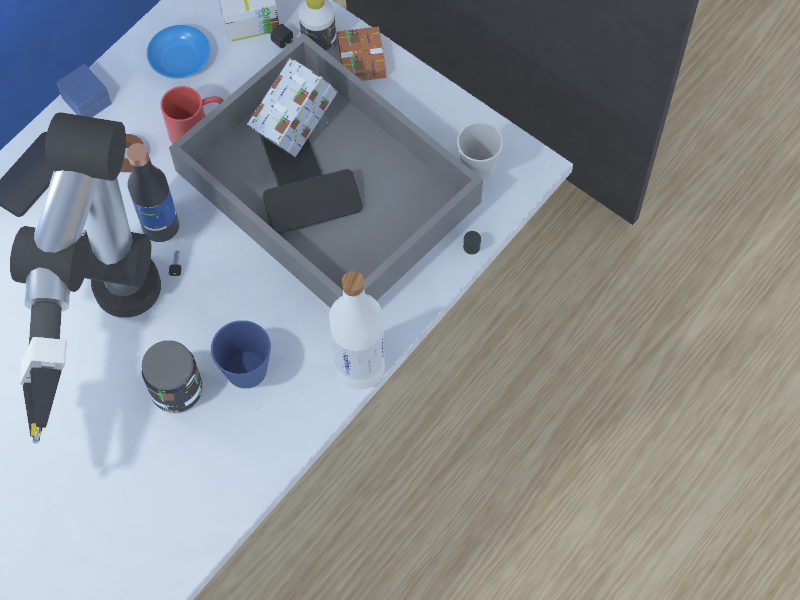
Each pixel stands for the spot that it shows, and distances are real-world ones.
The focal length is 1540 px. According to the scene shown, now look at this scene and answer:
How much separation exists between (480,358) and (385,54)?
71.4 cm

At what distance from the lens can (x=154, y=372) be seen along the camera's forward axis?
2.253m

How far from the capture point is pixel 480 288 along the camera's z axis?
3115mm

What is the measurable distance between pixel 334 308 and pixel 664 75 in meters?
0.851

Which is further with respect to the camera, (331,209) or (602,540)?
(602,540)

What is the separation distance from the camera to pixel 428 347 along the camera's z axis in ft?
10.042

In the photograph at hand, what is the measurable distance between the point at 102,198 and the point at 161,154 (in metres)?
0.394

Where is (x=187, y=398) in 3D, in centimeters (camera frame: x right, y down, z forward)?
(-31.6, 14.7, 230.0)

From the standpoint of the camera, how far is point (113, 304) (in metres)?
2.376

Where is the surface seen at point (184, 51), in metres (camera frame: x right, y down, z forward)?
(-0.364, -0.420, 2.609)

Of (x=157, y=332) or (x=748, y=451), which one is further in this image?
(x=748, y=451)

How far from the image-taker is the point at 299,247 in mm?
2451

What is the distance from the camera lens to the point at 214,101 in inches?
97.90

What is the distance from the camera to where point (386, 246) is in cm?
245.0

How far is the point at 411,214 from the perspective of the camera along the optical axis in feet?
8.117

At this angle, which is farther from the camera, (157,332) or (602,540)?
(602,540)

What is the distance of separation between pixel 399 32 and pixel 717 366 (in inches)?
37.44
